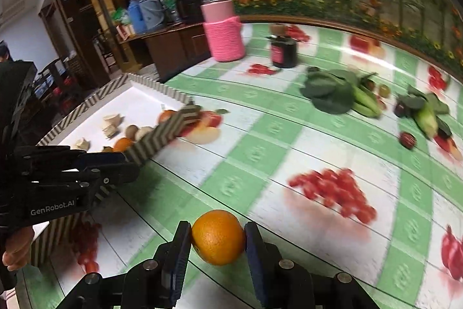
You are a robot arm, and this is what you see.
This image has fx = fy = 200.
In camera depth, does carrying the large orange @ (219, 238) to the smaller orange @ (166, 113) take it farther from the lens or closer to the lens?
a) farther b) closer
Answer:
a) farther
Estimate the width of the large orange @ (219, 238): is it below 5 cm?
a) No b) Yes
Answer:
b) Yes
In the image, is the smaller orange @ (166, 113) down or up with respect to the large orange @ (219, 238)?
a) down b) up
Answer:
b) up
